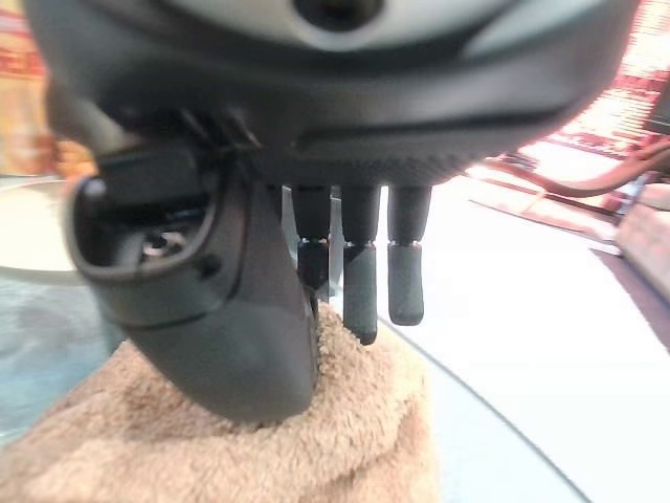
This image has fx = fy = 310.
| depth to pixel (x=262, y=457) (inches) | 3.4 |
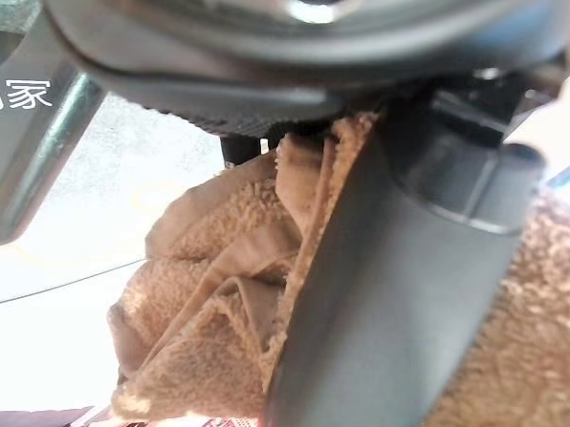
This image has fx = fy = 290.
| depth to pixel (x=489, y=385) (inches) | 2.7 |
